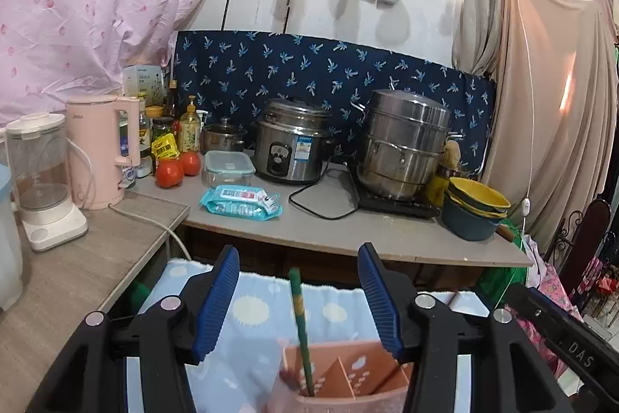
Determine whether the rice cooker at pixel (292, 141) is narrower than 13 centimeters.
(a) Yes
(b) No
b
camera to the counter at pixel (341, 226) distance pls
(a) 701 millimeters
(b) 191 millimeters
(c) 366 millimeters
a
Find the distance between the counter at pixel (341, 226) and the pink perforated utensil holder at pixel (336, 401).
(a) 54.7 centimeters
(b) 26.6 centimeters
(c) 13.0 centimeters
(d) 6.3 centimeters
a
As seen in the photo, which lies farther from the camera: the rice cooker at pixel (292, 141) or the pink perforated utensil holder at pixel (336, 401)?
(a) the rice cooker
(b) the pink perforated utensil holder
a
